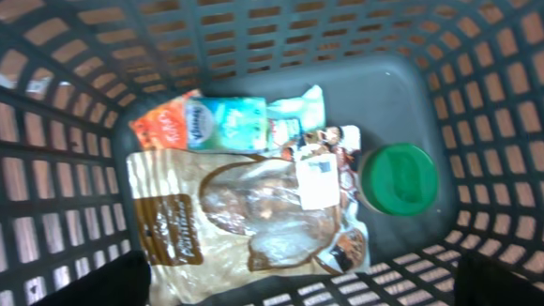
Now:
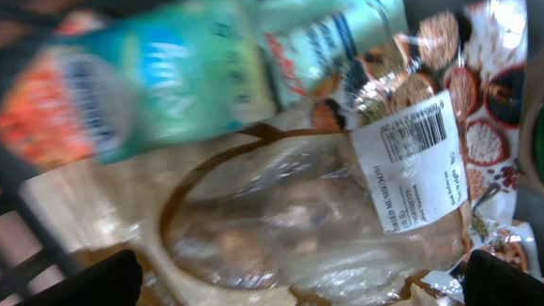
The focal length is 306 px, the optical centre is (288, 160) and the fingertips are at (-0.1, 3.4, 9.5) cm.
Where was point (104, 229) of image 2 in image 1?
[167, 184]
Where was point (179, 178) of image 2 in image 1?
[212, 169]
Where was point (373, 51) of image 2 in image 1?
[309, 133]
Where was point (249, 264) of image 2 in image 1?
[237, 215]
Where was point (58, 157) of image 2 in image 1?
[156, 145]
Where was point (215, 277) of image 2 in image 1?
[218, 219]
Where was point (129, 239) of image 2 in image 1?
[182, 190]
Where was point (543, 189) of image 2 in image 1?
[368, 203]
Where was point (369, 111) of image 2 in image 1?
[304, 155]
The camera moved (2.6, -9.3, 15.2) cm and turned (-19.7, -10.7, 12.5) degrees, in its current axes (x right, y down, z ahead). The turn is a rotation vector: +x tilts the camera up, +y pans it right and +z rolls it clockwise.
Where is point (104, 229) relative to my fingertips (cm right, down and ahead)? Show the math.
In image 1: (167, 184)
Lens distortion: small
Without the rotation = (167, 184) rotated by (19.7, 10.7, -12.5) degrees = (224, 98)
Disparity in y = 98 - 229 = -131 px
Pixels from centre = 98 - 160 = -62 px
Depth = (focal length * move down - pixels from centre * move ahead) / disparity = (306 * (-9.3) - (-62) * 15.2) / (-131) = (-2845.8 - (-942.4)) / (-131) = -1903.4 / (-131) = 14.5 cm
Right of the camera = (x - centre x) * depth / focal length = (104 - 288) * 14.5 / 306 = -8.7 cm
Down from the camera = (y - centre y) * depth / focal length = (229 - 160) * 14.5 / 306 = 3.3 cm
From the fingertips = (right, down, depth) - fingertips = (-8.7, 3.3, 14.5) - (-0.1, 3.4, 9.5) = (-8.6, -0.1, 5.0) cm
Is that point where the fingertips would close? no
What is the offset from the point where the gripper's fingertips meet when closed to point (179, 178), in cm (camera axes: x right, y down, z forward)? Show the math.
In image 1: (212, 169)
Lens distortion: small
Without the rotation = (212, 169) rotated by (19.7, 10.7, -12.5) degrees = (261, 73)
Disparity in y = 73 - 178 = -105 px
Pixels from centre = 73 - 160 = -87 px
Depth = (focal length * move down - pixels from centre * move ahead) / disparity = (306 * (-9.3) - (-87) * 15.2) / (-105) = (-2845.8 - (-1322.4)) / (-105) = -1523.4 / (-105) = 14.5 cm
Right of the camera = (x - centre x) * depth / focal length = (179 - 288) * 14.5 / 306 = -5.2 cm
Down from the camera = (y - centre y) * depth / focal length = (178 - 160) * 14.5 / 306 = 0.9 cm
From the fingertips = (right, down, depth) - fingertips = (-5.2, 0.9, 14.5) - (-0.1, 3.4, 9.5) = (-5.1, -2.5, 5.0) cm
Is that point where the fingertips would close? no
